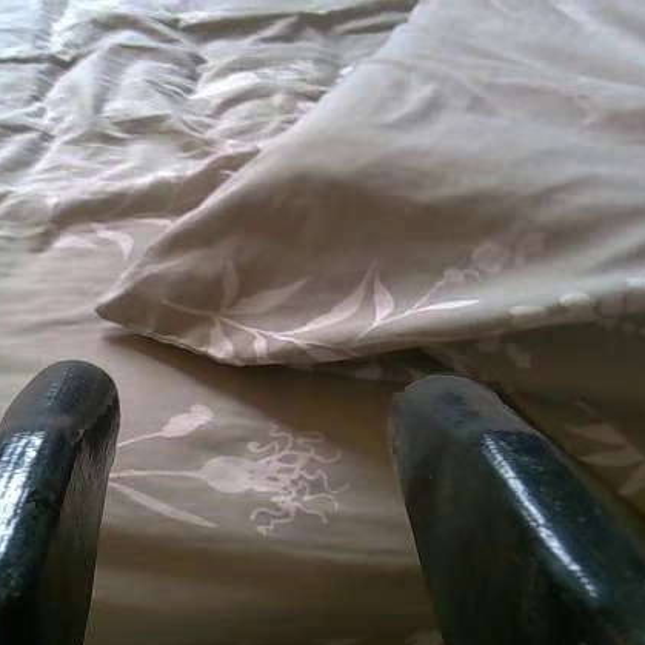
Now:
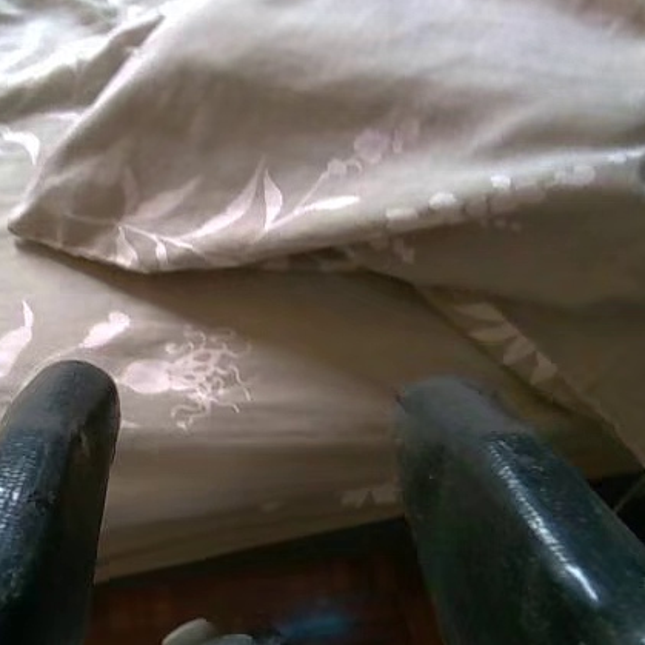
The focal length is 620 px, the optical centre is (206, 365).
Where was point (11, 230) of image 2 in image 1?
[99, 313]
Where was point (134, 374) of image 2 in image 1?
[213, 470]
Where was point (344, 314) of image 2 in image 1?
hidden
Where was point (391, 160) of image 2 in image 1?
[512, 271]
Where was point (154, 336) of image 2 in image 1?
[238, 433]
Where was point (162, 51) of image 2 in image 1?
[279, 160]
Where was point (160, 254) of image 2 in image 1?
[259, 347]
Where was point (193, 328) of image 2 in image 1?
[279, 429]
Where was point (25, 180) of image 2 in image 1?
[117, 272]
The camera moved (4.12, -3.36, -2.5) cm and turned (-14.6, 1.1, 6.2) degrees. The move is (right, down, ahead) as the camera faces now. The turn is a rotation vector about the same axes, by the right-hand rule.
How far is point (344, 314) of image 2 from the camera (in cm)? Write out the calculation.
Match in image 1: hidden, so can't triangulate
Depth ≈ 34.9 cm
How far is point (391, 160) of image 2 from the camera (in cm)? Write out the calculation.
Match in image 1: (512, 271)
Lens distortion: small
Corrected for the turn = (512, 271) rotated by (14.6, -1.1, -6.2) degrees = (500, 65)
Parallax in x = 500 − 391 = 109 px
Pixels from centre = 500 − 206 = 294 px
Depth = (focal length × move right − pixels from centre × move ahead) / parallax = (620 × 4.12 − 294 × (-2.5)) / 109 = (2554.4 − (-735)) / 109 = 3289.4 / 109 = 30.2 cm
